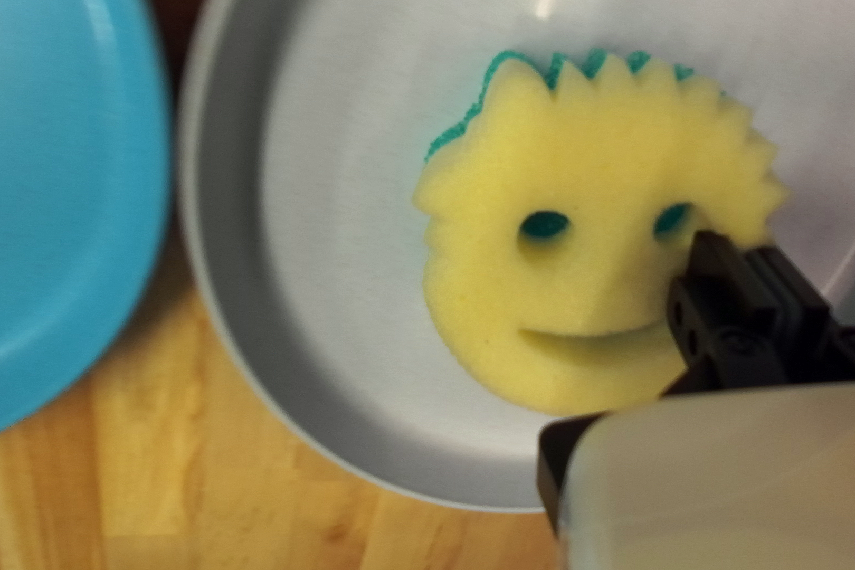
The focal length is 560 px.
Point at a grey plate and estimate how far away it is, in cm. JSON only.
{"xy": [237, 274], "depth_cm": 16.0}
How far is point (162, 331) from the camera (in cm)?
18.1
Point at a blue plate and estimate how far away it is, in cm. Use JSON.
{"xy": [75, 211], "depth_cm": 15.2}
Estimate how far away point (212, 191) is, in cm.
14.3
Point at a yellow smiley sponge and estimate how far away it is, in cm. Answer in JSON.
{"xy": [549, 274], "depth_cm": 14.7}
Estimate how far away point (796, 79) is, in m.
0.179
